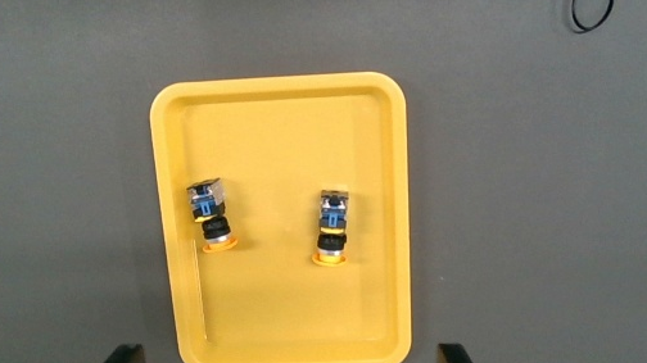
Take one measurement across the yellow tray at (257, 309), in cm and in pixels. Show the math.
True span: about 26.2 cm
Edges: (165, 233), (407, 219)
Apparent span = sqrt((407 - 165)^2 + (233 - 219)^2) = 242 px
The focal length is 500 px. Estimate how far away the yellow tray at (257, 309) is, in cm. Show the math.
Depth = focal length * true span / apparent span = 500 * 26.2 / 242 = 54.1 cm
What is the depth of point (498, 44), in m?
0.521
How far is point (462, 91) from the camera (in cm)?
53.2
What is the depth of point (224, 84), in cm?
50.9
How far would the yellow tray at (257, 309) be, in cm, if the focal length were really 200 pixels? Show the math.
Depth = focal length * true span / apparent span = 200 * 26.2 / 242 = 21.7 cm
